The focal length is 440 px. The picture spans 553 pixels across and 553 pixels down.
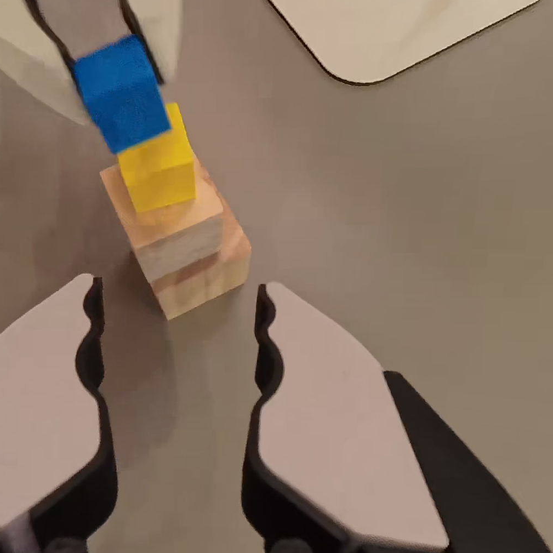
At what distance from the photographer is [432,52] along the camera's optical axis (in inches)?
12.71

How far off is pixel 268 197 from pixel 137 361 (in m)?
0.126

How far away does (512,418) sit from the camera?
251 mm

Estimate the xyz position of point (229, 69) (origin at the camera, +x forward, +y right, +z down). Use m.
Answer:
(0.307, -0.036, -0.137)

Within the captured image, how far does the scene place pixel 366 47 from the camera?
32.0cm

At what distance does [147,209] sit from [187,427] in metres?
0.122

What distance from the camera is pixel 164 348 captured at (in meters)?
0.238

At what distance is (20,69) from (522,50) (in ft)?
1.047

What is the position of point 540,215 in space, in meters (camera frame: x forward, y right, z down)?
(0.294, 0.142, -0.032)

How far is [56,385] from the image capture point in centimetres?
7.8

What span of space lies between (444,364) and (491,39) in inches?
8.58

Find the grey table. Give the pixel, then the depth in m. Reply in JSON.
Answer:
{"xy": [391, 297], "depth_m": 0.265}

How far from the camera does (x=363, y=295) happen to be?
0.264m

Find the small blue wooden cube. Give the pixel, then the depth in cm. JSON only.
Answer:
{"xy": [120, 101], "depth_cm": 12.0}

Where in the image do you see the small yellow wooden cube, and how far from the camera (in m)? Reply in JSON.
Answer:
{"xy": [157, 169], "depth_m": 0.146}

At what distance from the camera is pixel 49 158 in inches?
10.57

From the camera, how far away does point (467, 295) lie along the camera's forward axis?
0.272 meters
